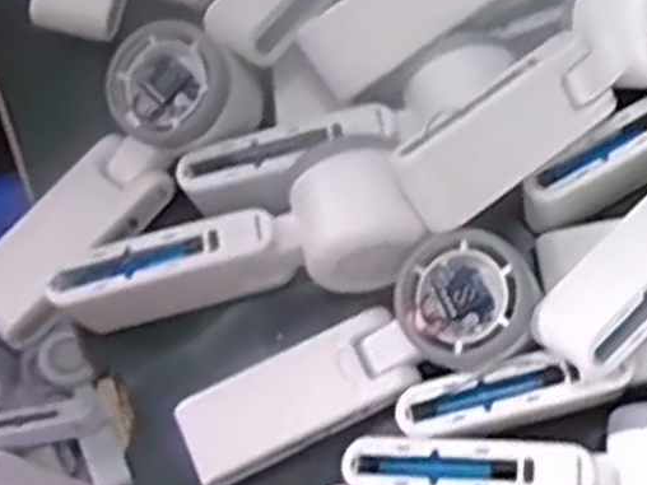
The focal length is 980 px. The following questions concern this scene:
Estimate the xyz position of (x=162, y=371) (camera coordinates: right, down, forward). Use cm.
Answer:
(-7.4, 6.0, 46.8)

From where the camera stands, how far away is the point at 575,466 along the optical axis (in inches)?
15.13

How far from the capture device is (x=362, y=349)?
432 millimetres

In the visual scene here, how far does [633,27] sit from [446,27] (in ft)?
0.287

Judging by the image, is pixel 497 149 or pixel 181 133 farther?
pixel 181 133

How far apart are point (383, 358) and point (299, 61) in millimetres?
148

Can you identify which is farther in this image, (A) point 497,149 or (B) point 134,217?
(B) point 134,217

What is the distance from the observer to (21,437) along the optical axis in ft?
2.978

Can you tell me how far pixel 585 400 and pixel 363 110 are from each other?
16.5 cm

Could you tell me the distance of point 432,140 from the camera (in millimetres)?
404

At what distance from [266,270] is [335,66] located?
0.098 m

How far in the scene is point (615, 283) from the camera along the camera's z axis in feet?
1.253

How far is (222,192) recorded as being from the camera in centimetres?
45.2

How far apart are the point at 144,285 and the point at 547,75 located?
0.644 feet

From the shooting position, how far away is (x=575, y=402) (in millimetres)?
399

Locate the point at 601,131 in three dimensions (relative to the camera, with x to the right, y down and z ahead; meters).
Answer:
(0.126, -0.050, 0.432)

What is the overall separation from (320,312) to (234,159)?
0.083 meters

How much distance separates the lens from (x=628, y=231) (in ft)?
1.313

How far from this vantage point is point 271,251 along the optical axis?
43.4cm

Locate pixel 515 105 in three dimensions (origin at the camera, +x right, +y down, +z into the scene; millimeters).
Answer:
(80, -58, 405)

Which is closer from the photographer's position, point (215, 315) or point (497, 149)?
point (497, 149)
